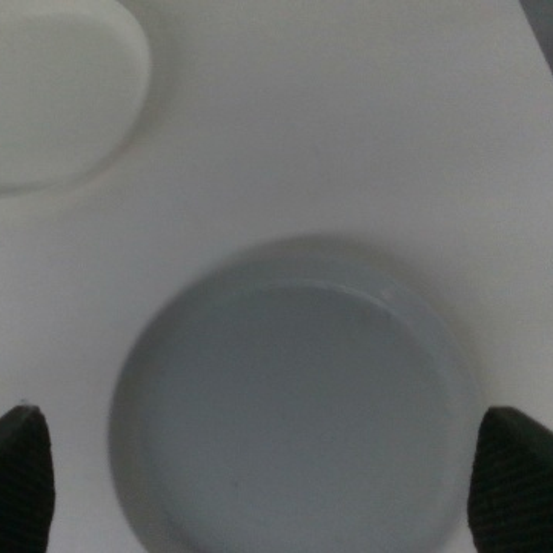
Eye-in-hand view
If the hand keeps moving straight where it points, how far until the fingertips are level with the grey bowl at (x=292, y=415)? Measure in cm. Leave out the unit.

21.2

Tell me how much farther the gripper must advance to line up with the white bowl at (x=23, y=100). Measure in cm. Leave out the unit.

39.0

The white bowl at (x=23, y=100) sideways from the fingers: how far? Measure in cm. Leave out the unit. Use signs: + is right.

-14.5

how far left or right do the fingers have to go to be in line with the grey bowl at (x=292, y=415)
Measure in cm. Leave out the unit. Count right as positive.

2.8

